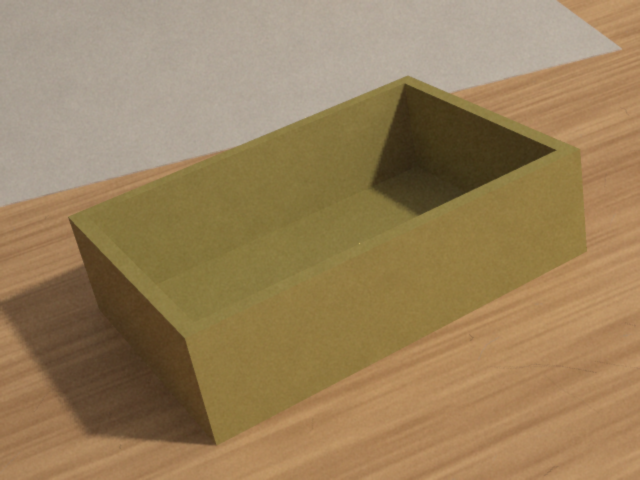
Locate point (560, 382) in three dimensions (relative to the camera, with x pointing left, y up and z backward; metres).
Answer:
(-0.074, -0.044, -0.345)

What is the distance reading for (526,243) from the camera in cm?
38.6

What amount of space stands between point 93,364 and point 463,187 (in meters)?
0.163

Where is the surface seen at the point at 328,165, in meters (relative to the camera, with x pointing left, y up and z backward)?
(-0.003, 0.030, -0.453)

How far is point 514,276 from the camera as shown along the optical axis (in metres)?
0.389

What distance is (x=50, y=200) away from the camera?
0.520 m

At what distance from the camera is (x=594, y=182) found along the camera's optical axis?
17.53 inches

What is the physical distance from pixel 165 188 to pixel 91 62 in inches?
11.02

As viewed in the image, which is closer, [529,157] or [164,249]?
[529,157]

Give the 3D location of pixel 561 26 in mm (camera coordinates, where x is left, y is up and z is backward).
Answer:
(-128, 113, -589)

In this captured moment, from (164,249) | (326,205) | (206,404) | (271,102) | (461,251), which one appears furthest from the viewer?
(271,102)

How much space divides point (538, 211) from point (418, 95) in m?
0.091

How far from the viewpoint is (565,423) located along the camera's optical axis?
1.078 feet

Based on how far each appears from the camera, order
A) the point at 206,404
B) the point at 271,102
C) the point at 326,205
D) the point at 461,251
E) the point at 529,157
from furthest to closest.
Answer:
the point at 271,102
the point at 326,205
the point at 529,157
the point at 461,251
the point at 206,404

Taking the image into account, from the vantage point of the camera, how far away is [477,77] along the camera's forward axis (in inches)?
21.73

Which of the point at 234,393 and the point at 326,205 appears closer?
the point at 234,393

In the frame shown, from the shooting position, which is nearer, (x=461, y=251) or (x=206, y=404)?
(x=206, y=404)

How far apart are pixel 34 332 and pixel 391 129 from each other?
16.5 cm

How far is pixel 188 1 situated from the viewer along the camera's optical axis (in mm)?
742

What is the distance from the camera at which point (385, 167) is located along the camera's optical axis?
0.469 m

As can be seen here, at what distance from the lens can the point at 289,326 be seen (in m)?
0.345

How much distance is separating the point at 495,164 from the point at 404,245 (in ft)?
0.270

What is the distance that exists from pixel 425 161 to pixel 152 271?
0.409 feet
